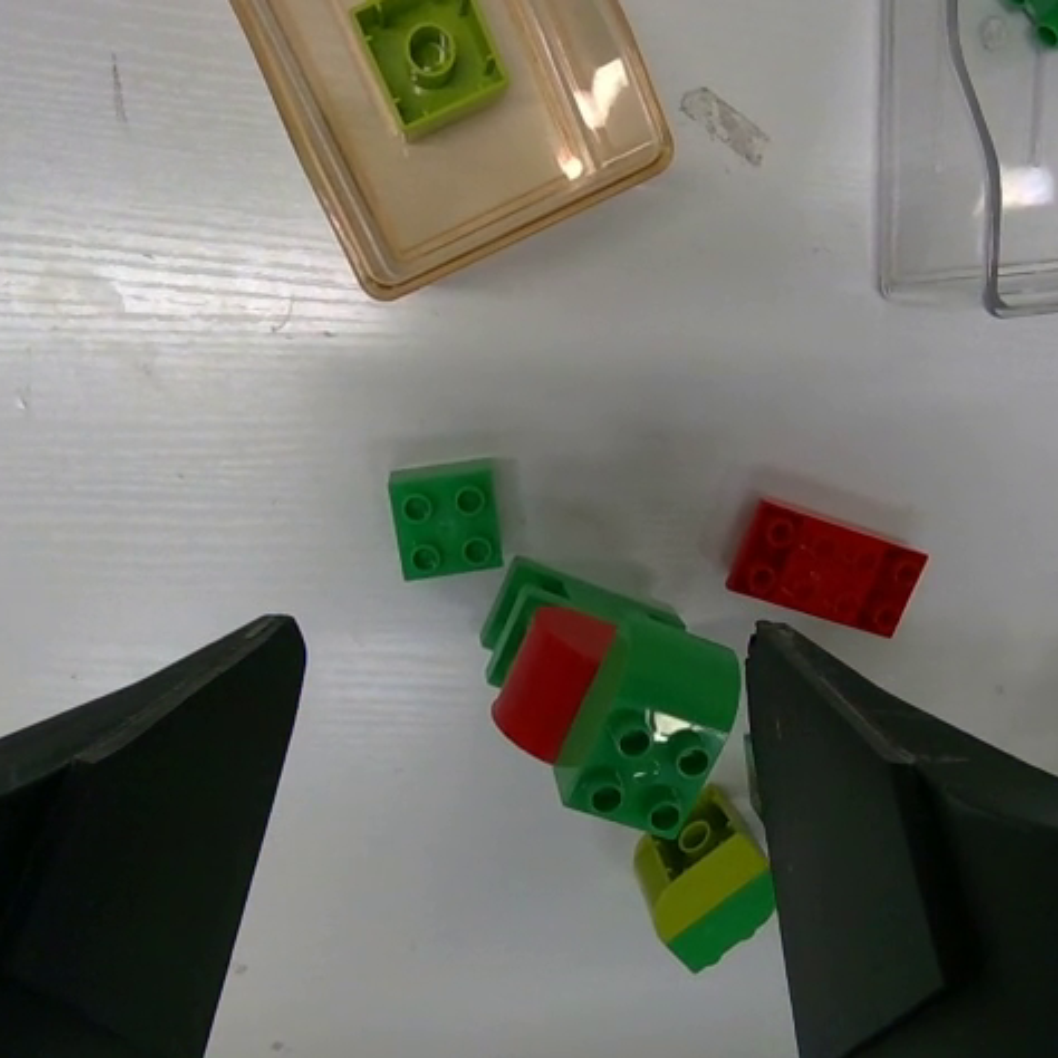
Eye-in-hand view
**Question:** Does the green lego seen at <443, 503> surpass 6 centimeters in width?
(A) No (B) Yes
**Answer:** A

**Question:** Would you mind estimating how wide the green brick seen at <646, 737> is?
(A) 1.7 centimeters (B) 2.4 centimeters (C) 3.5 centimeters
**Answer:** C

